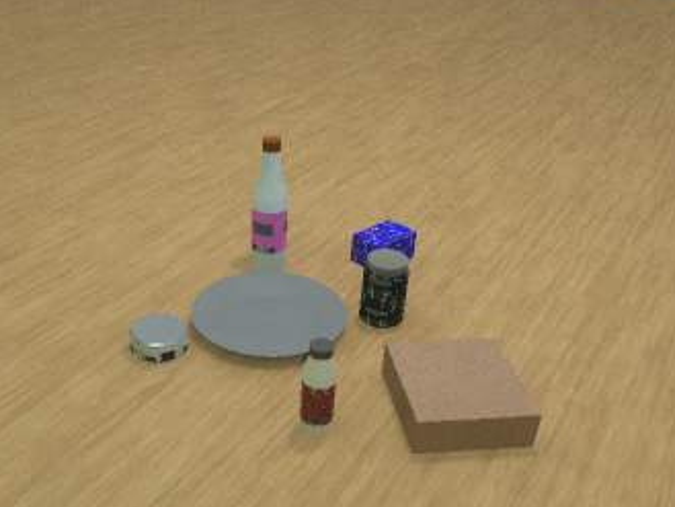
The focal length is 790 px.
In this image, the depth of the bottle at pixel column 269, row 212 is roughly 1.29 m.
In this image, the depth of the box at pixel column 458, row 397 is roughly 1.01 m.
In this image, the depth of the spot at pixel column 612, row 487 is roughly 0.96 m.
